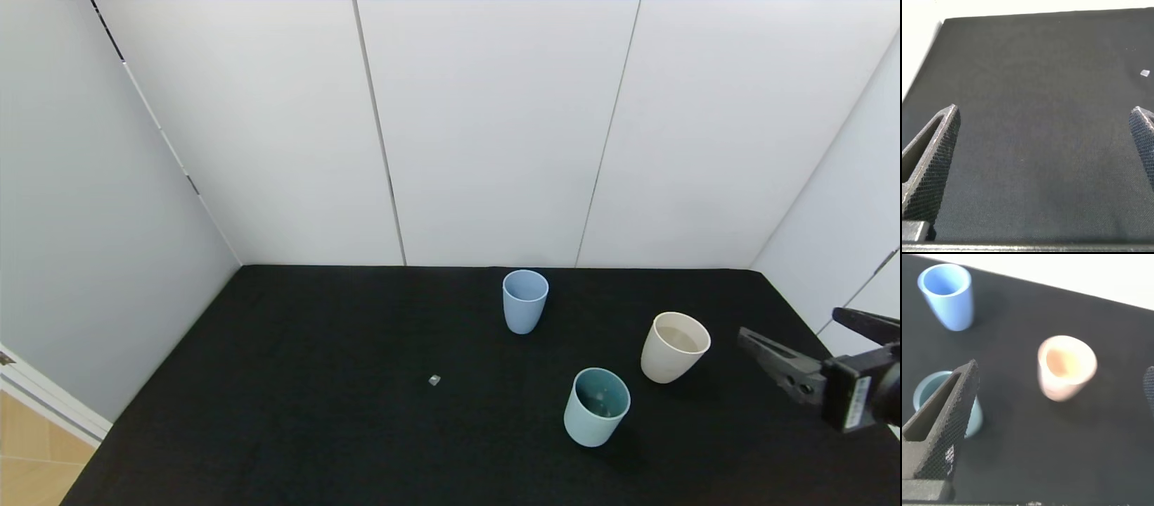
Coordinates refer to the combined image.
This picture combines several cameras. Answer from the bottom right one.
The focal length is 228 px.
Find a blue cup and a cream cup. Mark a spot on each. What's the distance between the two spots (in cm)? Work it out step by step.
Blue cup: at (946, 296), depth ≈ 35.5 cm
Cream cup: at (1066, 365), depth ≈ 38.6 cm
Difference across the image ≈ 21.9 cm
Depth difference = 38.6 - 35.5 = 3.1 cm
Straight-line distance = √(difference across the image² + depth difference²) = √(21.9² + 3.1²) = 22.1 cm
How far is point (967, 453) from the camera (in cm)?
35.3
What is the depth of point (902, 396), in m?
0.379
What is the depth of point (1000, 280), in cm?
52.8
